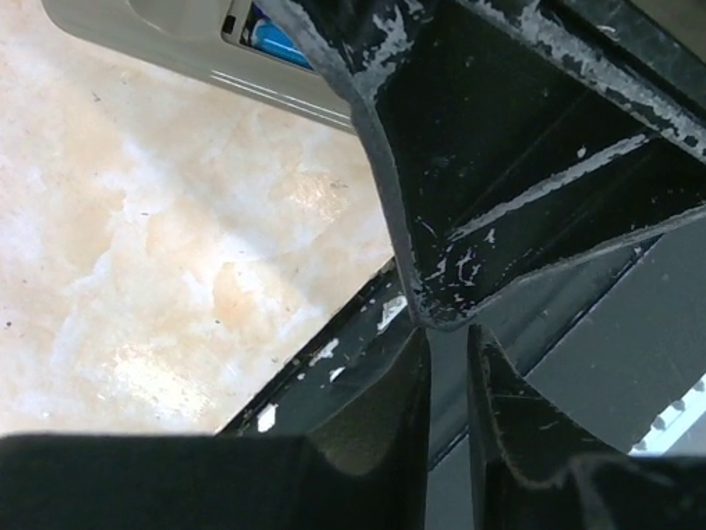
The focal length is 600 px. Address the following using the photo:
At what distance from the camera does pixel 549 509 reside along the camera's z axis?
0.153 feet

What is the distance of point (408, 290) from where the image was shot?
129mm

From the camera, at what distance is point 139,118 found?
0.707 feet

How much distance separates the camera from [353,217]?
21.8 centimetres

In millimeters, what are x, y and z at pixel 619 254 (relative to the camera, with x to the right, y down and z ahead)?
(101, -4, 214)

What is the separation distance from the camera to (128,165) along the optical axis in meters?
0.218

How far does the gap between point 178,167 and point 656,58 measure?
6.90 inches

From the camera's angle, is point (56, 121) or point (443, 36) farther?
point (56, 121)

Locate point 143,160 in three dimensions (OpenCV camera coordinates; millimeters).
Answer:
(-70, -36, 218)

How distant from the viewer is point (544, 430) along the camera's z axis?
0.080 meters

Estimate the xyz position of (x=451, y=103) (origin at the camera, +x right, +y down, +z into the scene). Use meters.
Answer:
(0.015, -0.025, 0.091)

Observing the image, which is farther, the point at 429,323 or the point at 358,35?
the point at 429,323

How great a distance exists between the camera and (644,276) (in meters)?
0.211

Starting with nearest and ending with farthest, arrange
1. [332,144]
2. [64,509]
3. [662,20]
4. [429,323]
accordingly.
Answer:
[64,509] < [662,20] < [429,323] < [332,144]

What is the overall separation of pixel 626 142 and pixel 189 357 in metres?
0.178

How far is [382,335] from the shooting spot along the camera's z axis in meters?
0.222

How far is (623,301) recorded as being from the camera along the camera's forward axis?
0.212m

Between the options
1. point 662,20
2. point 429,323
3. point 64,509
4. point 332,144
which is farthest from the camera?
point 332,144

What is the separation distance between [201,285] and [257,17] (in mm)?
92

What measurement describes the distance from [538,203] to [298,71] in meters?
0.109

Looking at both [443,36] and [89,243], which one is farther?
[89,243]

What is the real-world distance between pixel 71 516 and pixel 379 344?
192mm

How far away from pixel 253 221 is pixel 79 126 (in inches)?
2.51
